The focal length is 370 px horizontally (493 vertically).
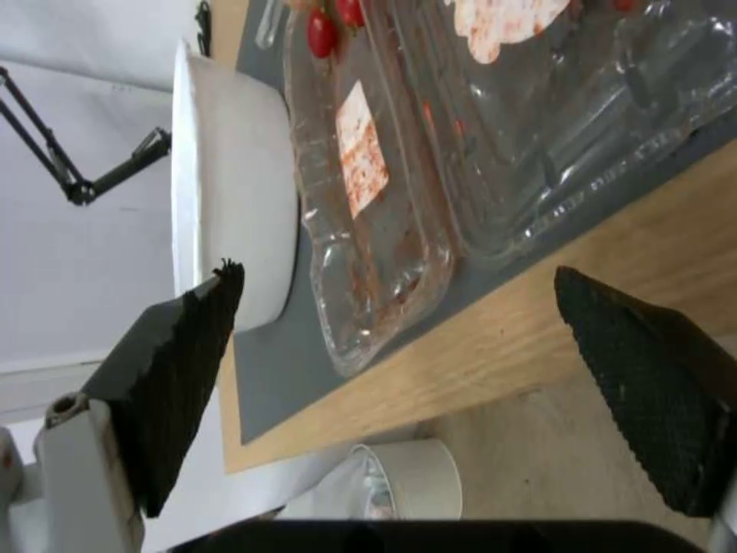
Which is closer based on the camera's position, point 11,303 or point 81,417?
point 81,417

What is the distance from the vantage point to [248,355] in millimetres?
494

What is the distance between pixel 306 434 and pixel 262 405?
0.127 m

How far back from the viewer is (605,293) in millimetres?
100

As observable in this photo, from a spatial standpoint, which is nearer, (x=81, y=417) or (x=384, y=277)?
(x=81, y=417)

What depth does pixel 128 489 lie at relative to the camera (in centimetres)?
7.0

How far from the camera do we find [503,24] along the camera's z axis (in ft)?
0.437

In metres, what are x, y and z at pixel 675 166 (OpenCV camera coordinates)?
(0.089, -0.024, 0.108)

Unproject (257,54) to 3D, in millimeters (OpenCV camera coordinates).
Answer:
(-136, -200, 449)

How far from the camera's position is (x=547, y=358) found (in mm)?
143

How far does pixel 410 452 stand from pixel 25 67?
3.889ft

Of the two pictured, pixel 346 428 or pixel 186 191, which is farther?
pixel 186 191

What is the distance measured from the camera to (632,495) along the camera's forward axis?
2.548 ft

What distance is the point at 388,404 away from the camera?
0.231 m

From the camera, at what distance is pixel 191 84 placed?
0.950ft

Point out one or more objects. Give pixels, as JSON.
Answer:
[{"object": "tray", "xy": [400, 177]}]

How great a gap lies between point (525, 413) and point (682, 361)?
1.017 m

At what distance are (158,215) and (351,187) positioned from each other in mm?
1155
